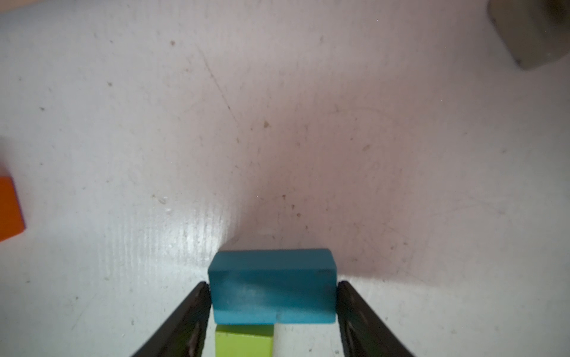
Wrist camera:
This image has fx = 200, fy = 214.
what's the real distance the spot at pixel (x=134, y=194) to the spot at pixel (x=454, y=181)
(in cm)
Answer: ~15.4 centimeters
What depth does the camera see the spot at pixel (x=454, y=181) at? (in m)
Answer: Roughly 0.093 meters from the viewpoint.
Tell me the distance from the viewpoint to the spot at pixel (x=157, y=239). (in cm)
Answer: Somewhere near 10.5 centimeters.
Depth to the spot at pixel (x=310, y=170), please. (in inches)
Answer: Maybe 3.7 inches.
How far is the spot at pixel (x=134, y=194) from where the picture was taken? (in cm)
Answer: 9.9 centimeters, roughly.
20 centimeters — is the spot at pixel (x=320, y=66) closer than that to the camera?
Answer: Yes.
